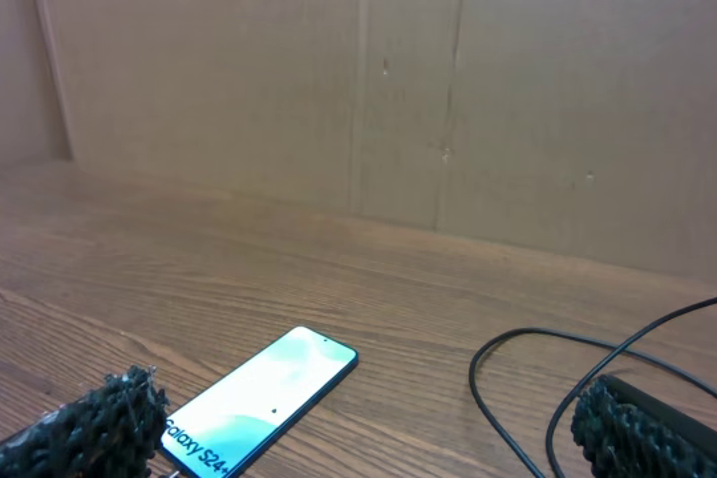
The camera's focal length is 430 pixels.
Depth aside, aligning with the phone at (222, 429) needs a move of 112 mm left and 178 mm down.
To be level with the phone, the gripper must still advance 146 mm.
